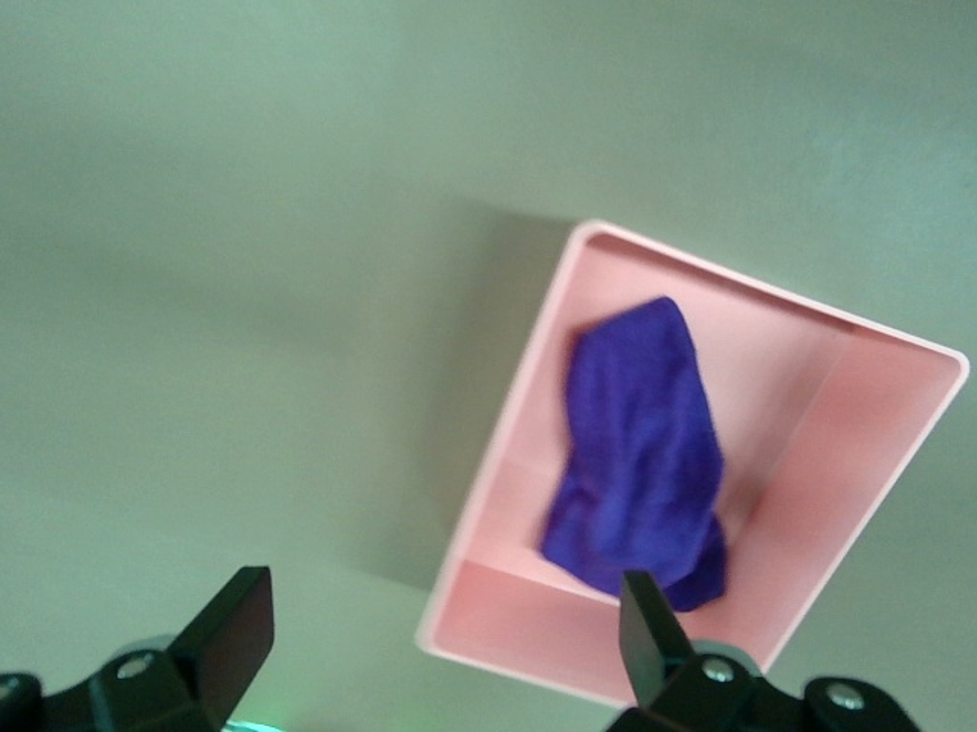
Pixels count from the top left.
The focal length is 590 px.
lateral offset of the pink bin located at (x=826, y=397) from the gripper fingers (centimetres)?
Right 26.0 cm
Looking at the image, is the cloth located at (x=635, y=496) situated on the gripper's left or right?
Right
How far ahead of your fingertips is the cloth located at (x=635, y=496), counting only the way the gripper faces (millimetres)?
278 mm
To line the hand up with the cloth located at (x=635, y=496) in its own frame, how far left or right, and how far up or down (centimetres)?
Right 12.3 cm and down 7.1 cm
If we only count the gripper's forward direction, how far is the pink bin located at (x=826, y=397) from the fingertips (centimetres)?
27.0 cm
